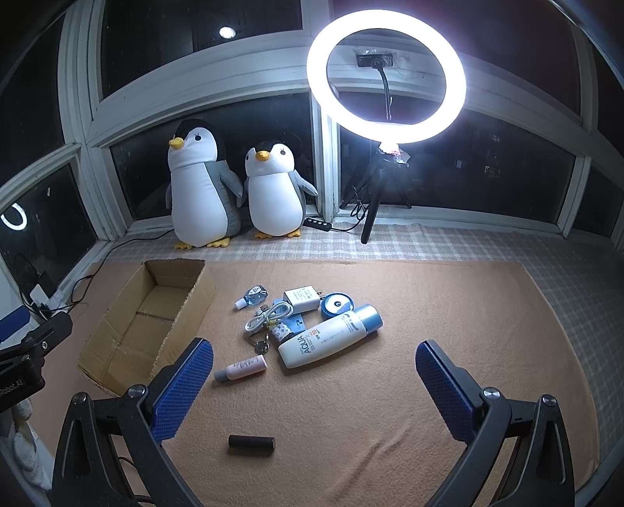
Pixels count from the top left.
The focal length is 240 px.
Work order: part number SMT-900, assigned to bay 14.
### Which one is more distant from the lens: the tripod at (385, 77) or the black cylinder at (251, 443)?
The tripod

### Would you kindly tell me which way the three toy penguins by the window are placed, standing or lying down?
There are only two, both standing

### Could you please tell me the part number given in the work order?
The part number in the work order is SMT-900.

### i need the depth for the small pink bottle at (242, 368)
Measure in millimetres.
280 millimeters

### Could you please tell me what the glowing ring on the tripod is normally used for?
Lighting photos or videos

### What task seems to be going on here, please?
A robot with two grippers seems to be about to pack the small items into the open box.

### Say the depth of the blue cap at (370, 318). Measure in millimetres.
320 millimeters

